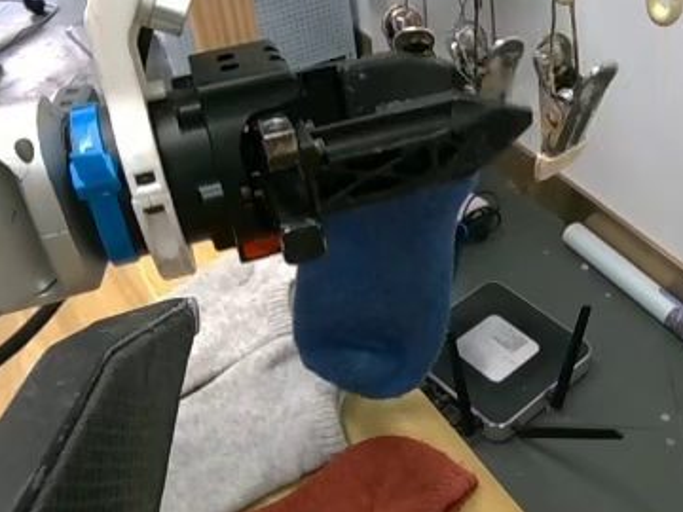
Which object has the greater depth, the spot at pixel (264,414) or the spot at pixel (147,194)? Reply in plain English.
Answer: The spot at pixel (264,414) sits farther back.
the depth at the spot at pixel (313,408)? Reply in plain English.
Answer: Estimated at 41.6cm.
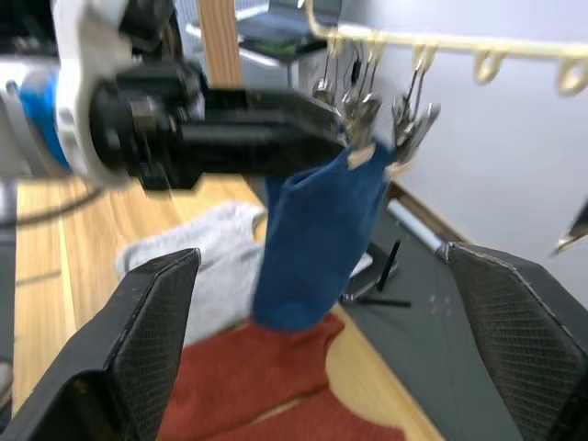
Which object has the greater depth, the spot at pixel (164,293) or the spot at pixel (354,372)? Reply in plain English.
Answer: The spot at pixel (354,372) sits farther back.
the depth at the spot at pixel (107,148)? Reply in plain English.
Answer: Estimated at 13.5cm.
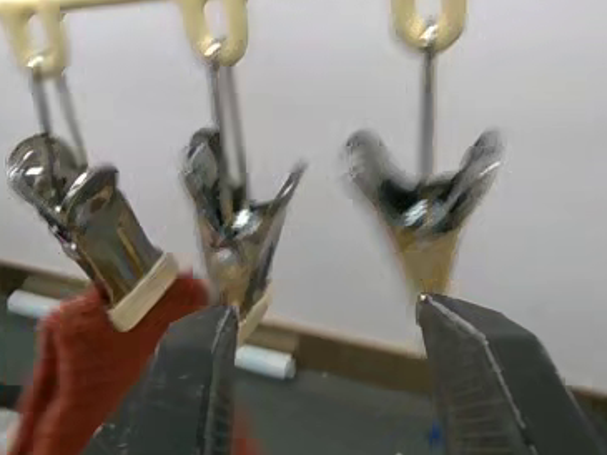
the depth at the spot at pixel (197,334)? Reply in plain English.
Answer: Estimated at 8.5cm.
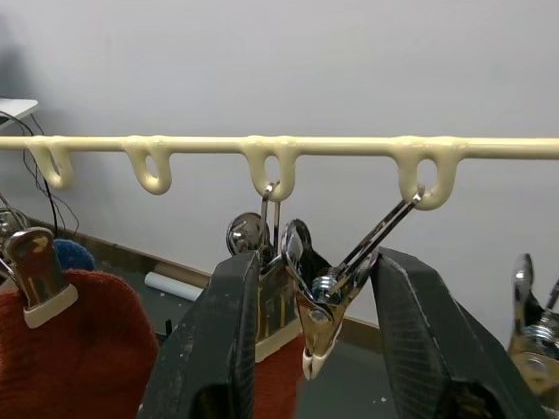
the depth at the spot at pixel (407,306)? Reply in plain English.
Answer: Estimated at 7.6cm.
